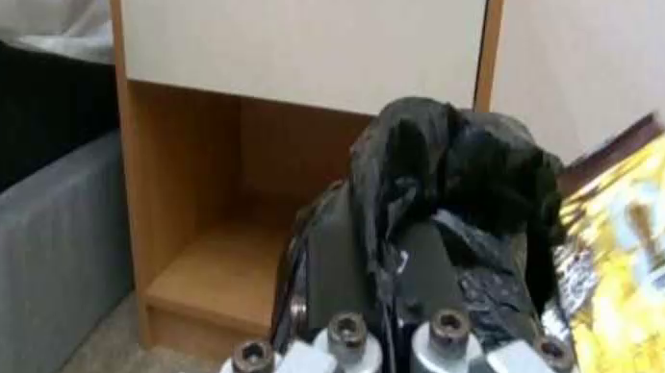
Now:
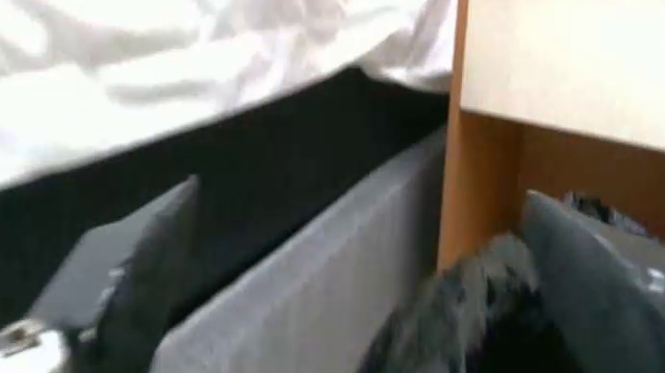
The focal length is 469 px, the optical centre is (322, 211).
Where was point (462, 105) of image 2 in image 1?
[128, 76]
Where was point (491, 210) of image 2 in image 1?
[206, 191]
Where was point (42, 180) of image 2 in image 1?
out of view
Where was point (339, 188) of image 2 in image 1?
out of view
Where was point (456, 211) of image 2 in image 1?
[147, 195]
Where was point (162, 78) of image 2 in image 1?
out of view
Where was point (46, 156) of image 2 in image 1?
out of view
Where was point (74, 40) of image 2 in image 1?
out of view
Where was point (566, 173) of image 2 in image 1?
[284, 147]
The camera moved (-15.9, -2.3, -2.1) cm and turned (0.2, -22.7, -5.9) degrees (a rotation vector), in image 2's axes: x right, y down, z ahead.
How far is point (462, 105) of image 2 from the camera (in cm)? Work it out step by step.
Same point in image 1: (128, 76)
Lens distortion: small, but non-square pixels can throw off triangulation
Estimated depth ~ 57.9 cm
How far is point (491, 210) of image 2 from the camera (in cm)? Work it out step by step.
Same point in image 1: (206, 191)
Lens distortion: small
With the camera's turn undone = (206, 191) rotated by (-0.2, 22.7, 5.9) degrees = (397, 191)
Shift in x = 397 - 491 = -94 px
Pixels from centre = 397 - 322 = 75 px
Depth = (focal length * move right - pixels from centre * move ahead) / shift = (469 * (-15.9) - 75 * (-2.1)) / (-94) = (-7457.1 - (-157.5)) / (-94) = -7299.6 / (-94) = 77.7 cm
